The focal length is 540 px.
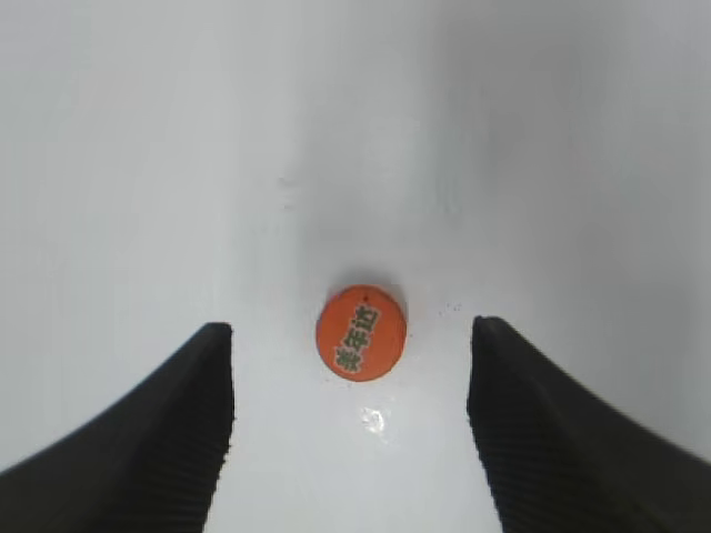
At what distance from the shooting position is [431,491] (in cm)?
19.3

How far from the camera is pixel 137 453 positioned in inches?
2.83

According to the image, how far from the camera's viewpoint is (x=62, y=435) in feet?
0.72

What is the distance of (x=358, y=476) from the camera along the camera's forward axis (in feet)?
0.65

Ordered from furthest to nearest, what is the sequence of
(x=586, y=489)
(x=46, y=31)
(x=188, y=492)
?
(x=46, y=31) > (x=188, y=492) > (x=586, y=489)

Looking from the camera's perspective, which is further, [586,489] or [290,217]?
[290,217]

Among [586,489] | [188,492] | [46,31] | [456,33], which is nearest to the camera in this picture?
[586,489]

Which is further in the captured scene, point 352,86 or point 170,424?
point 352,86

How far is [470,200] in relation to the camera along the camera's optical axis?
17.7 cm

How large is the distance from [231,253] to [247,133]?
4.2cm

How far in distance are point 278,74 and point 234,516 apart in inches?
6.44

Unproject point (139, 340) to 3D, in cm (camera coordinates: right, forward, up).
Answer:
(-8.2, 20.6, -3.5)

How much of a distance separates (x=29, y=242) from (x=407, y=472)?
164mm

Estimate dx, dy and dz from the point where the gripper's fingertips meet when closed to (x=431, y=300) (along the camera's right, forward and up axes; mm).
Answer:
(26, 63, 7)

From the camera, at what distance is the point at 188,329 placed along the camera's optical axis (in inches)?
7.95

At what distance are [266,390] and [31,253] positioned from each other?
104mm

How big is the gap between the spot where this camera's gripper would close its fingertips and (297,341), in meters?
0.08

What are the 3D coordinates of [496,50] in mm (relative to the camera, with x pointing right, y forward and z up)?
(43, 170, 61)

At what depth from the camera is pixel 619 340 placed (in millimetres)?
175

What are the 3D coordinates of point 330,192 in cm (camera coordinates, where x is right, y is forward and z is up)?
(-0.9, 18.5, 1.8)

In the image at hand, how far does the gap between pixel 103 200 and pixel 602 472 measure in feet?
0.61

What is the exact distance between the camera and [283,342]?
0.20 meters

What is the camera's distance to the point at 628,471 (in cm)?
6.7

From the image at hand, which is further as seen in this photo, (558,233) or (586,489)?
(558,233)

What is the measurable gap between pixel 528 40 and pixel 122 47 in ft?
0.45

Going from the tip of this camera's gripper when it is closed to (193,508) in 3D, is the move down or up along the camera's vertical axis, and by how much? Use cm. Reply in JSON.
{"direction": "down", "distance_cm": 2.0}

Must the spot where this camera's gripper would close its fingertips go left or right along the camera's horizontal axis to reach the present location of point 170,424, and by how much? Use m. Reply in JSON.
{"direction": "left", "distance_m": 0.027}
